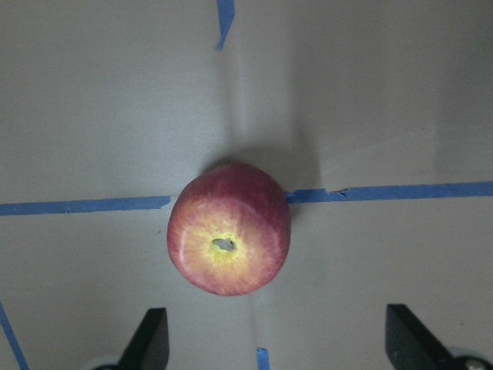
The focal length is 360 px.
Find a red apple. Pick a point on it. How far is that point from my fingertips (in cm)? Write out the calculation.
Where the fingertips would meet: pixel (274, 314), depth ≈ 16.0 cm
Red apple: pixel (229, 223), depth ≈ 18.2 cm
Forward = object depth − fingertip depth = 18.2 − 16.0 = 2.2 cm
Right of the fingertips ≈ -2.1 cm
Down from the fingertips ≈ -3.8 cm
Straight-line distance = √(forward² + right² + down²) = √(2.2² + (-2.1)² + (-3.8)²) = 4.9 cm
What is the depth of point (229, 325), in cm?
28.7
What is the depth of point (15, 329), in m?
0.322
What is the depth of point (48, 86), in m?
0.232
